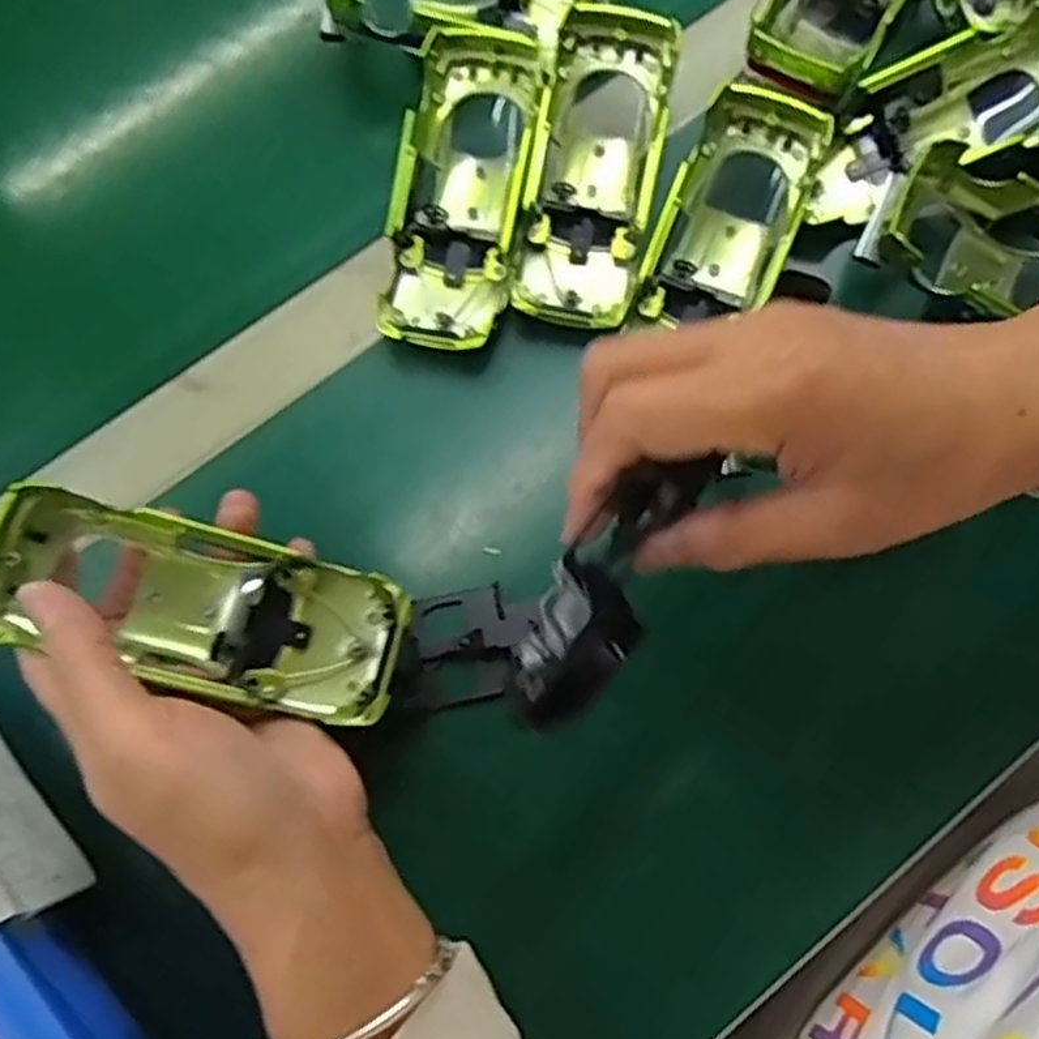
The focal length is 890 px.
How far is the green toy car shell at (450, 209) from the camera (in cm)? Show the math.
Edge pixels: (486, 26), (432, 350)
True span ≈ 14.3 cm
Span in pixels = √((486 - 432)² + (350 - 26)²) = 328 px
Distance from the camera = focal length × true span / span in pixels = 890 × 14.3 / 328 = 38.8 cm
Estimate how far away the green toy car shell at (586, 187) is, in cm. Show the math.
Edge pixels: (627, 6), (562, 327)
True span ≈ 14.3 cm
Span in pixels = √((627 - 562)² + (327 - 6)²) = 328 px
Distance from the camera = focal length × true span / span in pixels = 890 × 14.3 / 328 = 38.8 cm
